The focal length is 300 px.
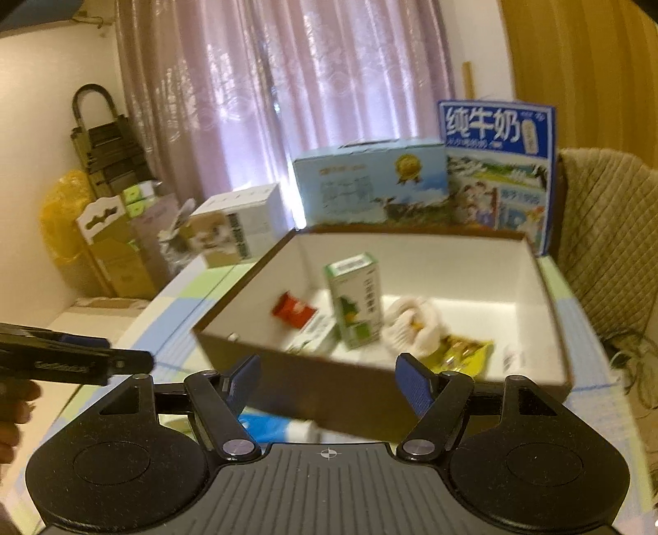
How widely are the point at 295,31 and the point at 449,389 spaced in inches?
63.51

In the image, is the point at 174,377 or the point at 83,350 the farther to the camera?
the point at 174,377

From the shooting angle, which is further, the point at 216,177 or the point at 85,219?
the point at 216,177

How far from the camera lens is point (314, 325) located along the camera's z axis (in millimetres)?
405

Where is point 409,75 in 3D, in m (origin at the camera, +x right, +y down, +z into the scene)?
(0.362, -0.932, 1.111)

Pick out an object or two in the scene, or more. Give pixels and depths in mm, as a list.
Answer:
- brown box (288, 383): 266 mm

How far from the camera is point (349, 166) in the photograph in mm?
512

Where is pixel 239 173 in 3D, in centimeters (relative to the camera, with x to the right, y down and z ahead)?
(-48.8, -61.3, 157.5)

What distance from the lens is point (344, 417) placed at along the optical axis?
0.268 meters

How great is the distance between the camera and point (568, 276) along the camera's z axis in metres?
0.547

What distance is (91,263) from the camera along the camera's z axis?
1166 millimetres

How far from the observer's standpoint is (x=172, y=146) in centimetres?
156.5

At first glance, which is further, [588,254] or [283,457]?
[588,254]

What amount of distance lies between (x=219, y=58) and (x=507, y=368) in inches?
69.04

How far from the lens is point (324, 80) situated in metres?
1.225

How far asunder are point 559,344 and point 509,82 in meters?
0.571

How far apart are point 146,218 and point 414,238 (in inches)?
46.60

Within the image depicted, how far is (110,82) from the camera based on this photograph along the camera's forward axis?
4.370 ft
